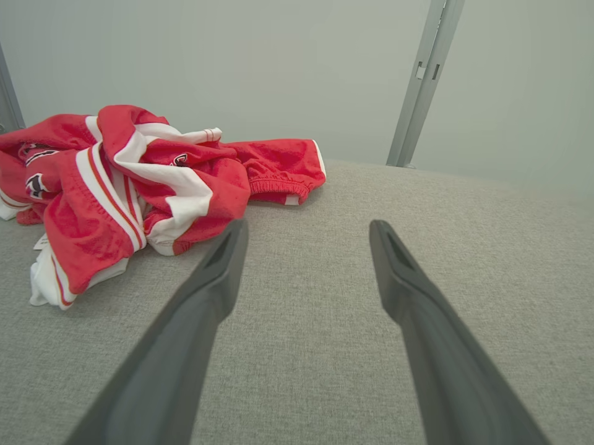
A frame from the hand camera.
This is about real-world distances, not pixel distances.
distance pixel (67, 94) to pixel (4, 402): 27.9 inches
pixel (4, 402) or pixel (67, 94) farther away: pixel (67, 94)
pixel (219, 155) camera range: 11.8 inches
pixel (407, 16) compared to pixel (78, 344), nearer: pixel (78, 344)
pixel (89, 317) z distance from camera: 7.9 inches
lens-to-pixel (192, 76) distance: 24.4 inches
